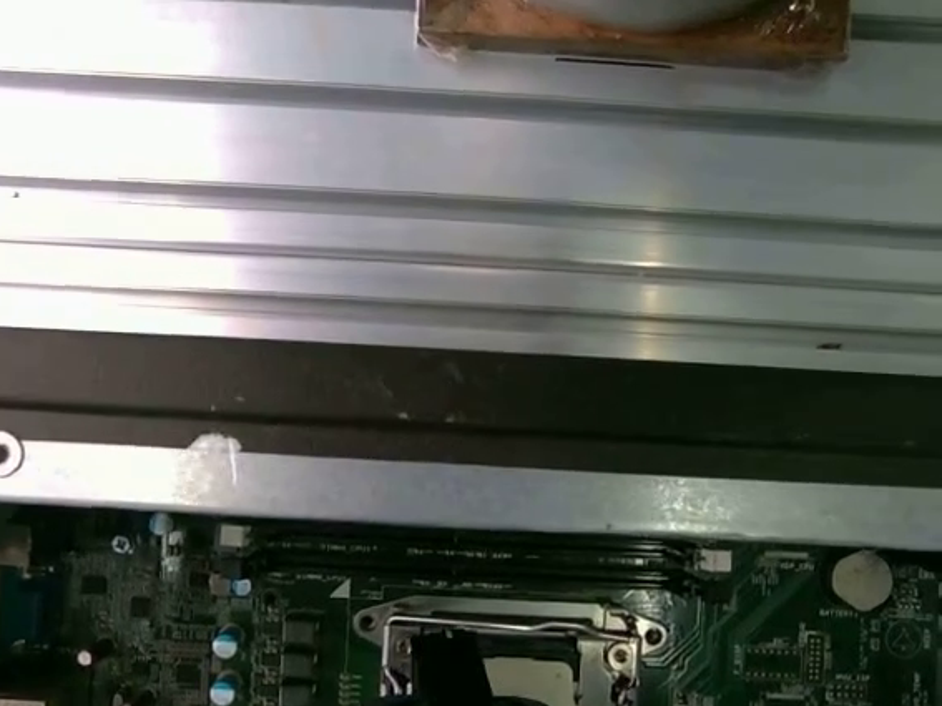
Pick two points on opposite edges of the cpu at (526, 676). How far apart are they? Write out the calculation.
Actual size ≈ 3.1 cm
Edge pixels: (489, 658), (577, 703)
Size in pixels = √((577 - 489)² + (703 - 658)²) = 99 px
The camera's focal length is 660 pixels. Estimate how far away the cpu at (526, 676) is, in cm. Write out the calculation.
Depth = focal length · actual size / size in pixels = 660 · 3.1 / 99 = 20.7 cm
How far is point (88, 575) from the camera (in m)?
0.216
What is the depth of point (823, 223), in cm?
25.0
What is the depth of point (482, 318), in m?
0.255
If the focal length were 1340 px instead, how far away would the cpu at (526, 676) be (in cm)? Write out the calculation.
Depth = focal length · actual size / size in pixels = 1340 · 3.1 / 99 = 42.0 cm
